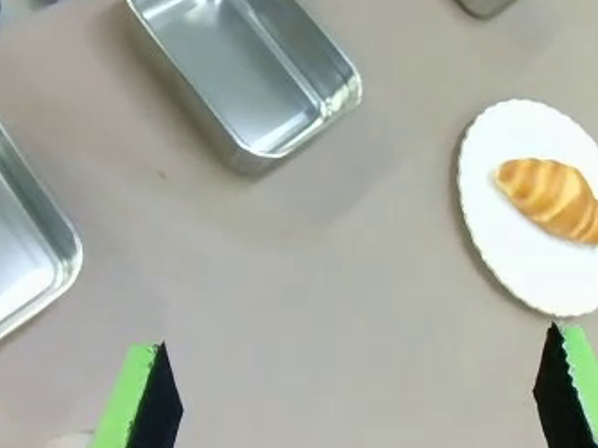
<question>In this picture, how far from the camera is the table at [326, 278]? Tell me briefly.</question>
<answer>Maybe 19.9 inches.</answer>
<question>How far from the camera would you say the spot at pixel [38, 396] is? Tell me briefly.</question>
<answer>Somewhere near 15.7 inches.</answer>
<question>Please report the distance between the lens and the spot at pixel [273, 275]. Tell me briefly.</question>
<answer>About 19.3 inches.</answer>
<question>Distance of the table at [326, 278] relative to the spot at pixel [273, 275]? Answer in a sentence.</question>
<answer>The distance is about 1.7 inches.</answer>
<question>For this image, is the camera closer to the spot at pixel [405, 176] or not, when compared with the spot at pixel [219, 144]? True or false?</question>
<answer>false</answer>
<question>Along the viewing direction, how far away is the spot at pixel [119, 33]? Tell me briefly.</question>
<answer>Depth: 19.6 inches.</answer>
<question>How much distance separates the camera from the spot at pixel [144, 110]? Answer in a sentence.</question>
<answer>It's 19.2 inches away.</answer>
<question>How far does the spot at pixel [301, 267] lie from the point of view of this shot? Tell me briefly.</question>
<answer>19.7 inches from the camera.</answer>
